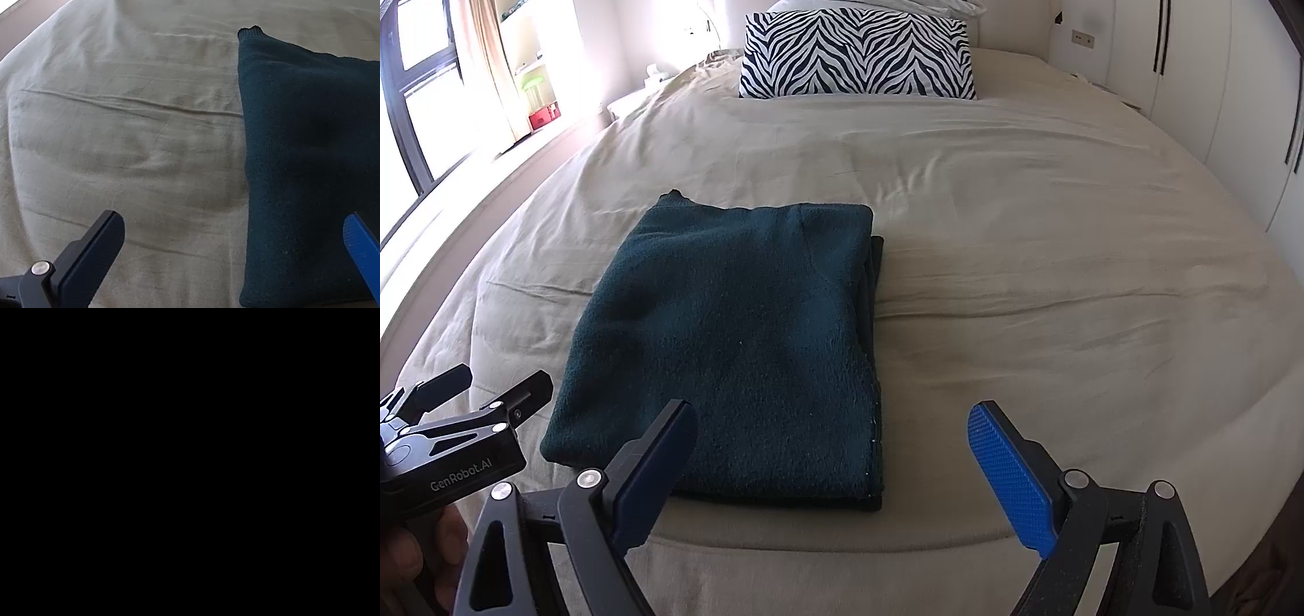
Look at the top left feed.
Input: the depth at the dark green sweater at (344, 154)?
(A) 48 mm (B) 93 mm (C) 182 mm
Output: C
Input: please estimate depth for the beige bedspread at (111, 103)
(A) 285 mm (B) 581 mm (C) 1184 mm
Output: A
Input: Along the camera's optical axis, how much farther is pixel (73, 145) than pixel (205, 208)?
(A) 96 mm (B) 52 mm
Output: B
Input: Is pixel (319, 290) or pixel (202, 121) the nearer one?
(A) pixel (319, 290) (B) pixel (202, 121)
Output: A
